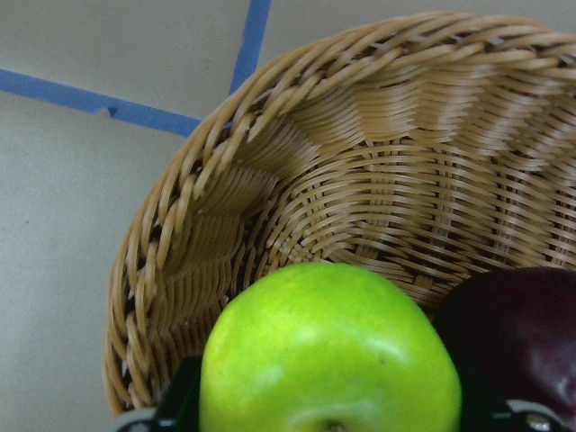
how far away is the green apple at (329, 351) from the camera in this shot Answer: about 113 millimeters
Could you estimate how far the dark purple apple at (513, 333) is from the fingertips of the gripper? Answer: about 72 millimeters
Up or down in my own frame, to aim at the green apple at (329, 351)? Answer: up
